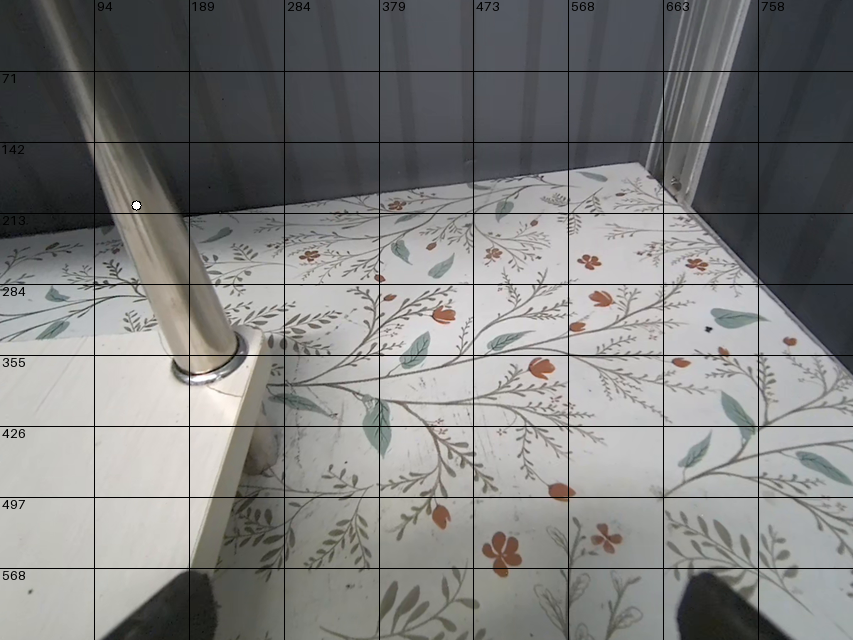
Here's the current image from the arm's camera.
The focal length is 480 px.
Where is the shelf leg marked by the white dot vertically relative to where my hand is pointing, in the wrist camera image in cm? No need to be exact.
up 5 cm
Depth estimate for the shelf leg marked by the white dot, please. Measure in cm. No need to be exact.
~15 cm
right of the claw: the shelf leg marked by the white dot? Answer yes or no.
no
